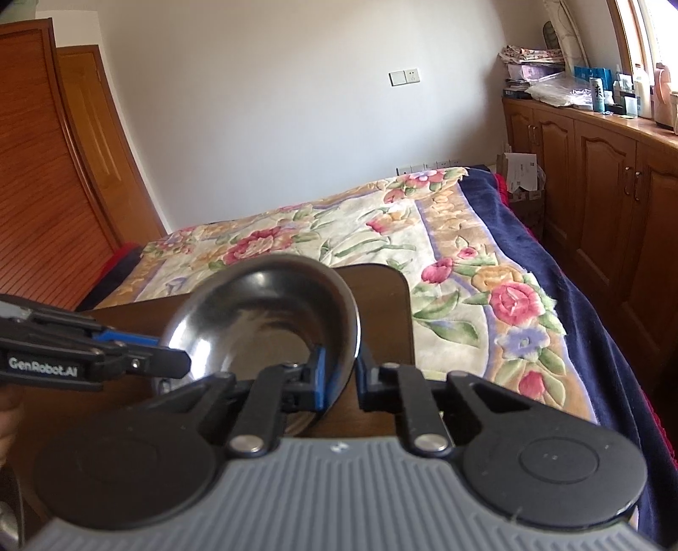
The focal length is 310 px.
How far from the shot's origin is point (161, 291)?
2.957ft

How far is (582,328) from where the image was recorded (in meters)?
0.43

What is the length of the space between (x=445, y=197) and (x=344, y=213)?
34.1 cm

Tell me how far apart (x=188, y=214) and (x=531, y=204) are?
220.6 centimetres

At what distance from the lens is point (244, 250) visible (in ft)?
3.33

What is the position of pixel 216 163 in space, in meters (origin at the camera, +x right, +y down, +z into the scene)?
(-0.829, -0.760, 1.834)

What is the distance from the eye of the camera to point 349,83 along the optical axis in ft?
4.97

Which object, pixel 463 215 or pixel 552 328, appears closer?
pixel 552 328

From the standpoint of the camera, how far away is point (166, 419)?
0.06 metres

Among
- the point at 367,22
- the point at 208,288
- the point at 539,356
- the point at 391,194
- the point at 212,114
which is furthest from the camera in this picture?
the point at 212,114

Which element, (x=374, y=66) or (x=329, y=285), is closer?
(x=329, y=285)

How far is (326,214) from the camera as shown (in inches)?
42.71

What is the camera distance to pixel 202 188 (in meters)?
1.94

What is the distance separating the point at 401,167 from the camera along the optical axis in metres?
1.77

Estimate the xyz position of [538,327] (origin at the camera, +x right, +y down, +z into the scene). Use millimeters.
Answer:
(330, 81, 447)

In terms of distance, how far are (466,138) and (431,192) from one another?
95.3cm

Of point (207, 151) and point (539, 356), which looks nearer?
point (539, 356)

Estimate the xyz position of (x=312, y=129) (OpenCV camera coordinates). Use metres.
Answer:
(-0.177, -0.883, 1.686)

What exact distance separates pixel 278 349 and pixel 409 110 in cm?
177.6

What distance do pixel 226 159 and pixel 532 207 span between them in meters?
1.83

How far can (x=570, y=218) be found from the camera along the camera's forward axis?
1.10m

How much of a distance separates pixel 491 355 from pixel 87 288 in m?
1.33

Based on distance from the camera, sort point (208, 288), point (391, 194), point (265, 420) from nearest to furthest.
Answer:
point (265, 420) → point (208, 288) → point (391, 194)
